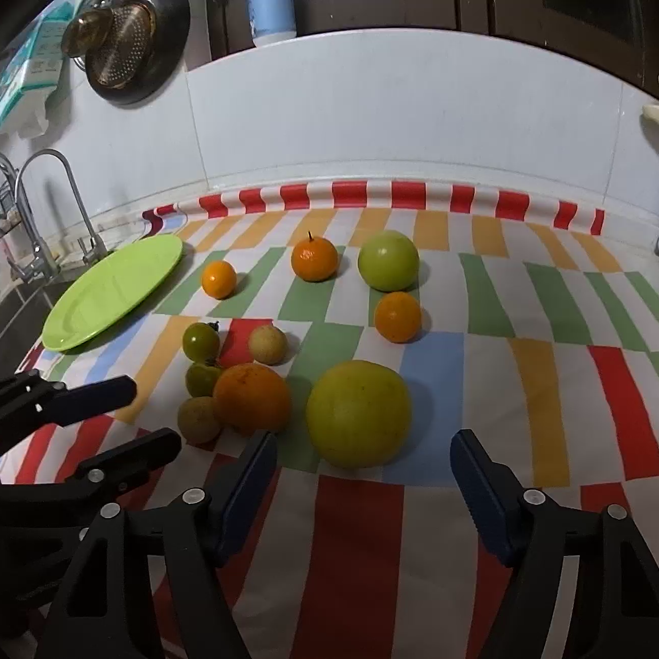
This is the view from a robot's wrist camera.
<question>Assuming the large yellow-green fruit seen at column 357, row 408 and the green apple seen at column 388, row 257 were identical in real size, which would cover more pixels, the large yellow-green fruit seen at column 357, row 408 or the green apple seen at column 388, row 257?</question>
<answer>the large yellow-green fruit</answer>
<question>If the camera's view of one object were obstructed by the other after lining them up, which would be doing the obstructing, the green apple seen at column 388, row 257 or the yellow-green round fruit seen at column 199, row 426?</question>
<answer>the yellow-green round fruit</answer>
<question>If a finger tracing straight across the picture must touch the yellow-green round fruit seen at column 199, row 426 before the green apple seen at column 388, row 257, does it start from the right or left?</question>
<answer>left</answer>
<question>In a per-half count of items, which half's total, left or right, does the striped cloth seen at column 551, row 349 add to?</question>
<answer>right</answer>
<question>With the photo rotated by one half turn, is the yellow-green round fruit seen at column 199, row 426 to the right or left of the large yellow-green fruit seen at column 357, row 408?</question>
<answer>right</answer>
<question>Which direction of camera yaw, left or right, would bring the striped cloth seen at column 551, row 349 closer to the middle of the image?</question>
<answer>right</answer>
